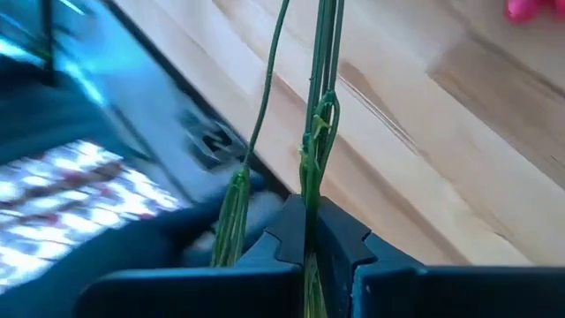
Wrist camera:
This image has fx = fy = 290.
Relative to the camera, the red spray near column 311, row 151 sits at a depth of 104 mm.
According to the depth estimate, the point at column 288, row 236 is 72 mm from the camera.
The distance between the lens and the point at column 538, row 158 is 196 mm.
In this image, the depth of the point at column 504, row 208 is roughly 217 mm.
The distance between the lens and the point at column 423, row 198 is 250 mm.
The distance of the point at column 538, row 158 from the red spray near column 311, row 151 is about 189 mm.
